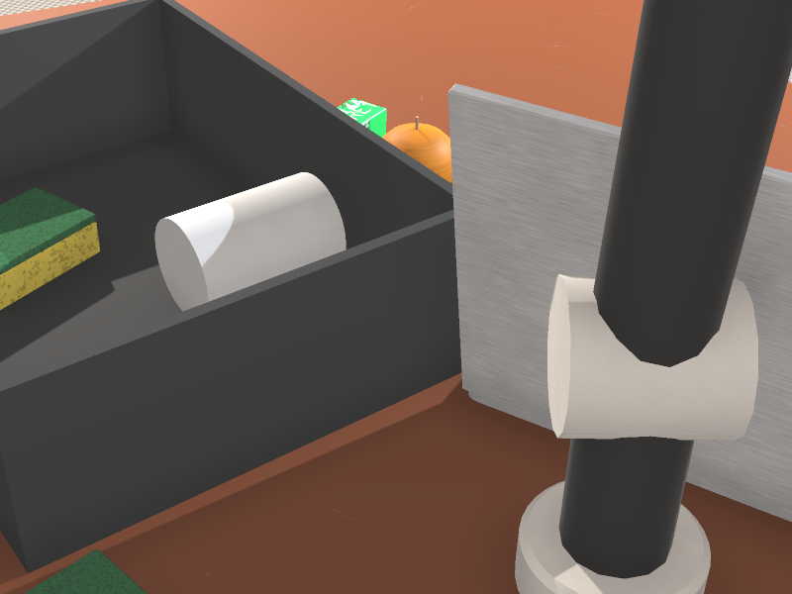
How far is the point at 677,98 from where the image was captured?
1.428 ft

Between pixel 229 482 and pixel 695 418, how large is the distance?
28.5 cm

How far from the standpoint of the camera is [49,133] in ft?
3.18

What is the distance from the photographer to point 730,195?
0.46 m

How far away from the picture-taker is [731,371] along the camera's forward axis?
1.704 ft

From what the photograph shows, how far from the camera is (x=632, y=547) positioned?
1.924 ft

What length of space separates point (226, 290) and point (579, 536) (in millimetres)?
286

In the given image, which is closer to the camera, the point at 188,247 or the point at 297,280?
the point at 297,280

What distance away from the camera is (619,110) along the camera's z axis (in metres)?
1.09

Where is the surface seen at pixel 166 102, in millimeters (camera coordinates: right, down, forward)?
(-190, -162, 1021)

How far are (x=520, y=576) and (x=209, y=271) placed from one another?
27.2 cm

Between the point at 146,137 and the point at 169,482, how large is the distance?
0.43 meters

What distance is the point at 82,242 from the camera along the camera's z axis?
86.2 cm

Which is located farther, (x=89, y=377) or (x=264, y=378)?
(x=264, y=378)

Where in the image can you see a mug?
(247, 239)

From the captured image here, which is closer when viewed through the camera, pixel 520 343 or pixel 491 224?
pixel 491 224

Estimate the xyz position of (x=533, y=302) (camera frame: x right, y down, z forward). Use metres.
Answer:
(0.075, 0.003, 0.672)

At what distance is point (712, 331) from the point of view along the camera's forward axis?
0.52m
